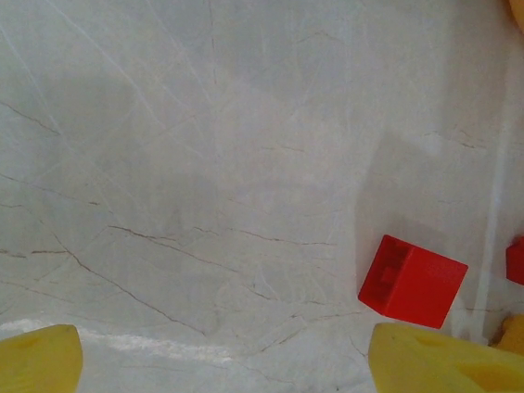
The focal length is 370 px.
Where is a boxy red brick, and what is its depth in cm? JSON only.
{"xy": [410, 282], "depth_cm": 14.9}
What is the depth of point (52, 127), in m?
0.10
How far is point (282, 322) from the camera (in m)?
0.15
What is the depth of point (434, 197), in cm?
16.4
